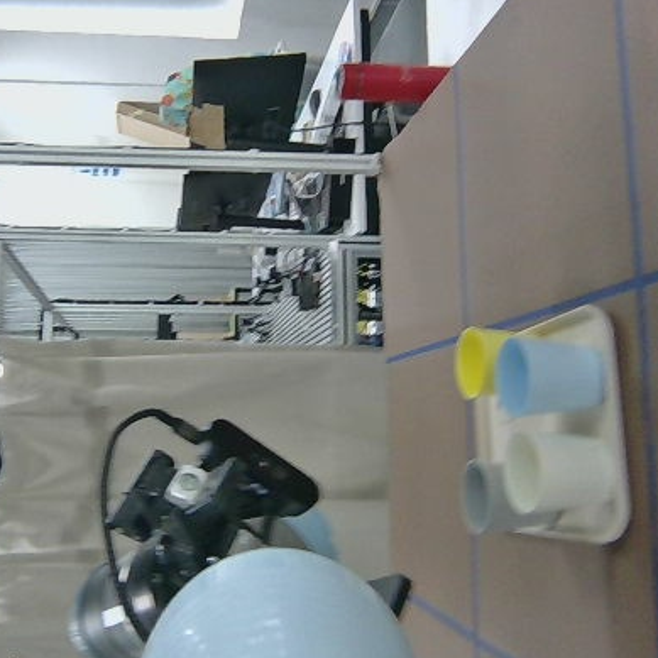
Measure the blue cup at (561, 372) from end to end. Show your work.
Real size ≈ 9.7 cm
Endpoints: (496, 379), (602, 368)
Apparent size = sqrt((602 - 496)^2 + (379 - 368)^2) = 107 px
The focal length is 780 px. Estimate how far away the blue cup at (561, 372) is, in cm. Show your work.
Depth = focal length * real size / apparent size = 780 * 9.7 / 107 = 70.7 cm
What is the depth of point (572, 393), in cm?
72.7
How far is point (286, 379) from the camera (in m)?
2.00
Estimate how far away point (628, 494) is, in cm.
70.0
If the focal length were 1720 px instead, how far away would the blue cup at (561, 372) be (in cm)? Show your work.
Depth = focal length * real size / apparent size = 1720 * 9.7 / 107 = 155.9 cm
